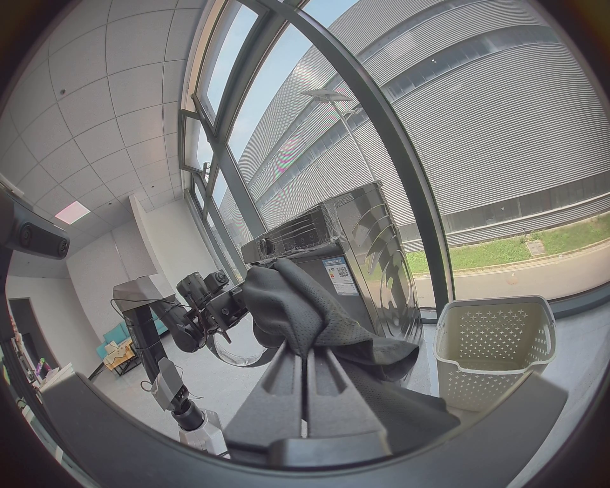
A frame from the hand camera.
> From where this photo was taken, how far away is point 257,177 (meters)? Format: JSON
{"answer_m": 1.456}
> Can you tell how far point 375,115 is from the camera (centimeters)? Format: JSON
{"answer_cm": 48.4}
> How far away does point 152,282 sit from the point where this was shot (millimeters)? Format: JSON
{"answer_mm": 280}
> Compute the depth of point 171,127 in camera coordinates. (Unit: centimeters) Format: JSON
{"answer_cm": 175.0}
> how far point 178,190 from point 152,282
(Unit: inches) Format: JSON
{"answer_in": 184.4}
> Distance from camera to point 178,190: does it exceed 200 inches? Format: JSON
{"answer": false}
